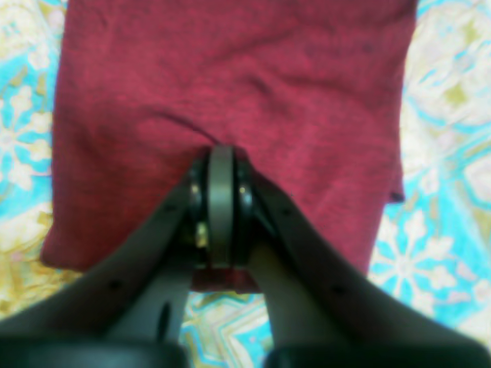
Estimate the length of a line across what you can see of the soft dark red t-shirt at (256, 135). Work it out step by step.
Physical span ≈ 20.6 cm
Edges: (53, 134), (398, 136)
Apparent span = √((398 - 53)² + (136 - 134)²) = 345 px
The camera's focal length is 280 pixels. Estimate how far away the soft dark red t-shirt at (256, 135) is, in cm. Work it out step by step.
Depth = focal length × physical span / apparent span = 280 × 20.6 / 345 = 16.7 cm
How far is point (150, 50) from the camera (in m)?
0.170
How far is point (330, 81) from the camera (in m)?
0.169
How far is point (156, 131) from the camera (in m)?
0.164
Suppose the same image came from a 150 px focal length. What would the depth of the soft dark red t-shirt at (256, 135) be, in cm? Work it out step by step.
Depth = focal length × physical span / apparent span = 150 × 20.6 / 345 = 9.0 cm
